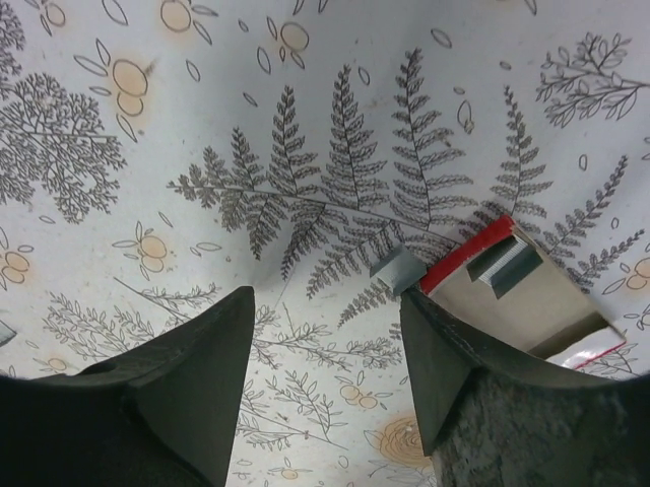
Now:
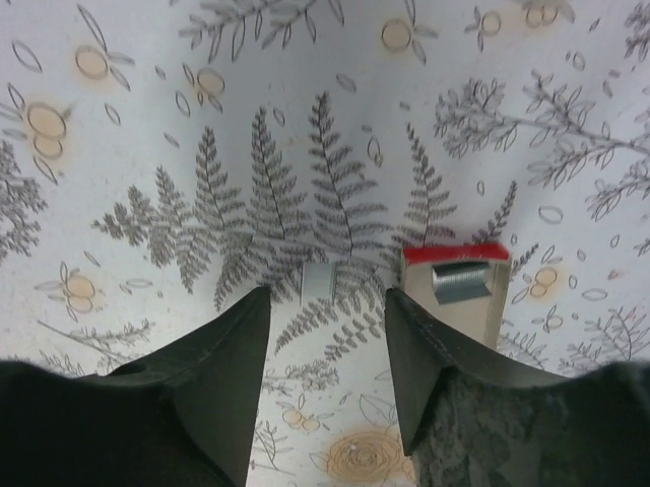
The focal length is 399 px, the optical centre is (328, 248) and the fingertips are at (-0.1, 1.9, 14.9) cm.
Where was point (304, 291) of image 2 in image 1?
[374, 265]
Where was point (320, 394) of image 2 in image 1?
[380, 372]
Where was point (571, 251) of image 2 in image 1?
out of view
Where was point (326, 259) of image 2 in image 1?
[401, 232]
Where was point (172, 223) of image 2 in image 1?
[244, 187]
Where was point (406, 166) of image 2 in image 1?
[499, 135]
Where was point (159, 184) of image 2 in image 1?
[235, 145]
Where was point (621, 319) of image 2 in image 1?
out of view
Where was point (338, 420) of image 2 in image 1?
[397, 400]
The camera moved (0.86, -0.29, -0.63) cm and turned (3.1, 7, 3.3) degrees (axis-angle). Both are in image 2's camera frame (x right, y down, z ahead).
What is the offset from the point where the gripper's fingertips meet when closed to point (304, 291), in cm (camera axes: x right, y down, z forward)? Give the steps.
Match in image 1: (374, 265)
Lens distortion: small
Corrected for the turn = (374, 265) rotated by (-3.1, -7, -3.3) degrees = (327, 285)
Parallax in x = 327 - 304 = 23 px
Pixels from centre = 327 - 328 = -1 px
Depth = (focal length * move right - pixels from centre * move ahead) / parallax = (399 * 0.86 - (-1) * (-0.63)) / 23 = (343.14 - 0.63) / 23 = 342.51 / 23 = 14.9 cm
Right of the camera = (x - centre x) * depth / focal length = (304 - 328) * 14.9 / 399 = -0.9 cm
Down from the camera = (y - centre y) * depth / focal length = (291 - 248) * 14.9 / 399 = 1.6 cm
Offset = (right, down, depth) - fingertips = (-0.9, 1.6, 14.9) - (-0.1, 1.9, 14.9) = (-0.8, -0.3, 0.0) cm
Would the fingertips close on that exact spot? yes
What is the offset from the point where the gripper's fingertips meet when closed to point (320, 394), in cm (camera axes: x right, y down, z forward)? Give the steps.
Match in image 1: (380, 372)
Lens distortion: small
Corrected for the turn = (380, 372) rotated by (-3.1, -7, -3.3) degrees = (339, 393)
Parallax in x = 339 - 320 = 19 px
Pixels from centre = 339 - 328 = 11 px
Depth = (focal length * move right - pixels from centre * move ahead) / parallax = (399 * 0.86 - 11 * (-0.63)) / 19 = (343.14 - (-6.93)) / 19 = 350.07 / 19 = 18.4 cm
Right of the camera = (x - centre x) * depth / focal length = (320 - 328) * 18.4 / 399 = -0.4 cm
Down from the camera = (y - centre y) * depth / focal length = (394 - 248) * 18.4 / 399 = 6.7 cm
Offset = (right, down, depth) - fingertips = (-0.4, 6.7, 18.4) - (-0.1, 1.9, 14.9) = (-0.3, 4.8, 3.5) cm
Would the fingertips close on that exact spot? no
